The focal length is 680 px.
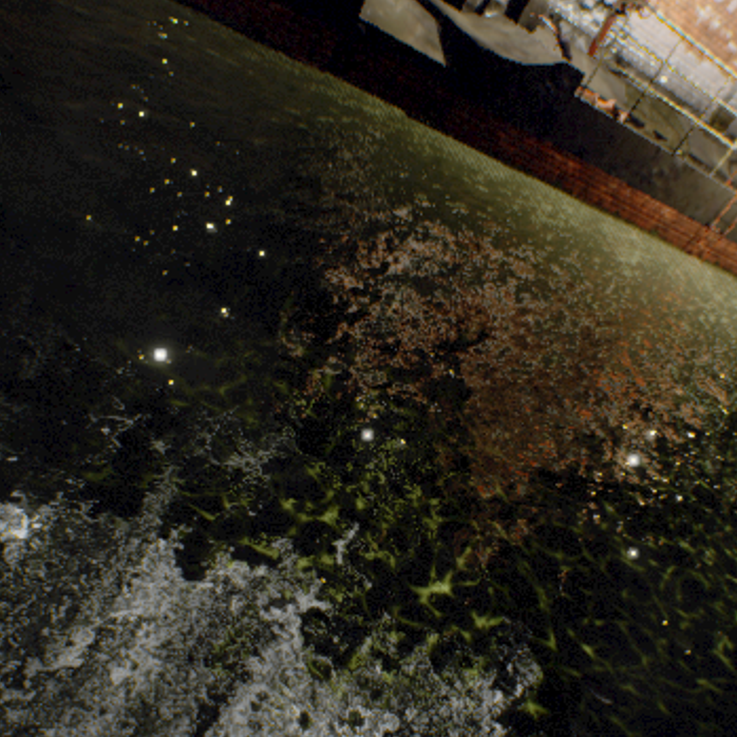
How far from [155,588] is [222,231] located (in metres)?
5.44

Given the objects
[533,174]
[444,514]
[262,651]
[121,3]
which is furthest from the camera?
[533,174]

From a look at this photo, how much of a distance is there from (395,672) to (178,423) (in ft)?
13.8

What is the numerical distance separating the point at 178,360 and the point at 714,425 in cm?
1351

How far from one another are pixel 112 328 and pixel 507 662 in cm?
677

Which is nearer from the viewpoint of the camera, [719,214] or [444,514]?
[444,514]

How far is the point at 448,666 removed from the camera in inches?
306

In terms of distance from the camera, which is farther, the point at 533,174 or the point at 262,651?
the point at 533,174

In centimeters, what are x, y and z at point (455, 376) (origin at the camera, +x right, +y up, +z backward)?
(160, -24, -1249)

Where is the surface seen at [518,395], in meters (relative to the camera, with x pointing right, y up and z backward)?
(2.94, -0.61, -13.20)

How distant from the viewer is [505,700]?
765 centimetres

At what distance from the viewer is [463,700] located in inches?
291

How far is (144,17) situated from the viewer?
27.8 feet

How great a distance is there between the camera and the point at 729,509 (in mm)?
15043

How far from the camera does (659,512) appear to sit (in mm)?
13298

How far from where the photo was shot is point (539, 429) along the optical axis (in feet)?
42.7

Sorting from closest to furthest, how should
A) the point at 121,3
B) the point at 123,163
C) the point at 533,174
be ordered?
the point at 121,3 → the point at 123,163 → the point at 533,174

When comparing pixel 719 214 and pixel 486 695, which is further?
pixel 719 214

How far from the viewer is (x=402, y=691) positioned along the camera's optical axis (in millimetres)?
7143

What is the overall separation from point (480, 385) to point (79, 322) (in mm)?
6947

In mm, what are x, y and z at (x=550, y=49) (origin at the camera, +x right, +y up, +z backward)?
(2699, 4561, -10797)

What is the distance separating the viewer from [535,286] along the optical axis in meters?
12.5

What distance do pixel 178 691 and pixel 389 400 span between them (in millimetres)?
6290
